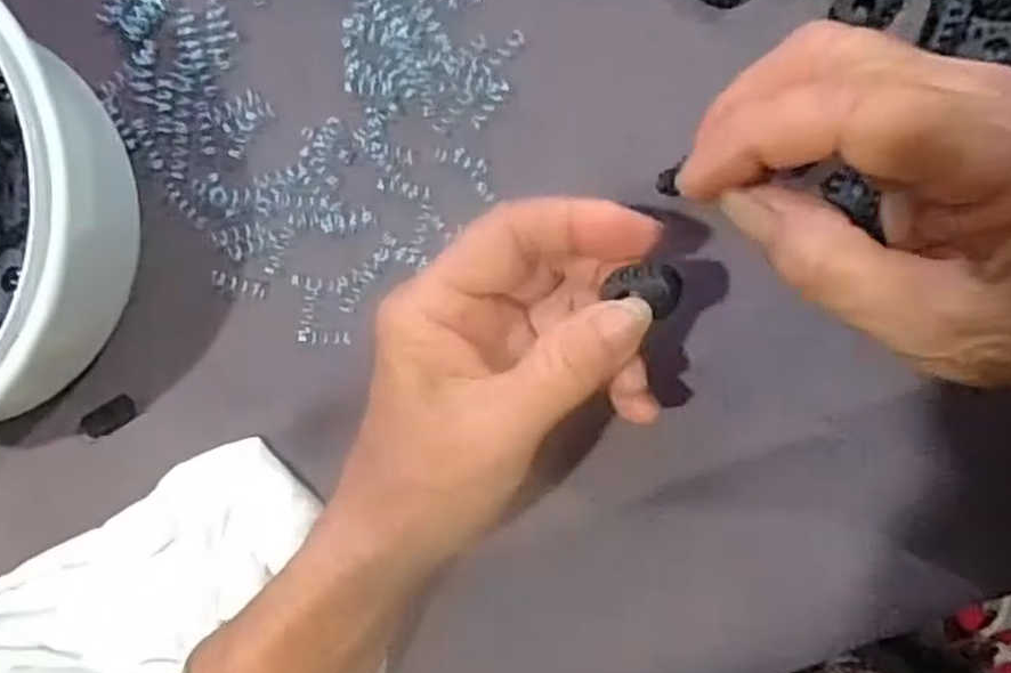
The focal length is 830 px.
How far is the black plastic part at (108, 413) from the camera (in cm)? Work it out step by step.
Edge pixels: (82, 434), (135, 401)
Actual span ≈ 2.3 cm
Span in the image = sqrt((135 - 82)^2 + (434 - 401)^2) = 62 px
Depth = focal length * actual span / span in the image = 830 * 2.3 / 62 = 30.8 cm
